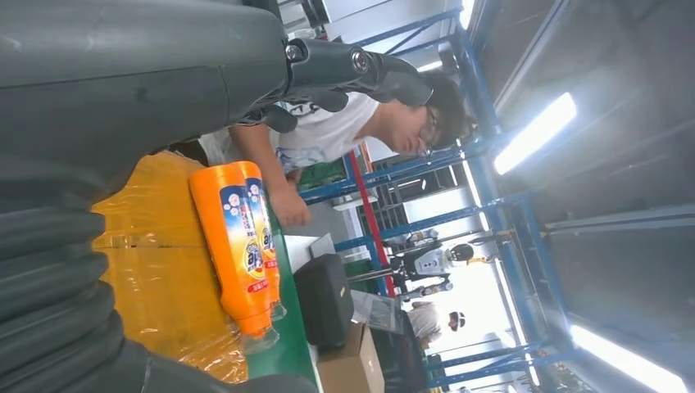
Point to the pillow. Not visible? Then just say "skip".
skip

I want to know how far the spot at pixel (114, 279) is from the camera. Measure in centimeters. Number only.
36.8

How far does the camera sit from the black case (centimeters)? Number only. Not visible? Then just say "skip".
93.7

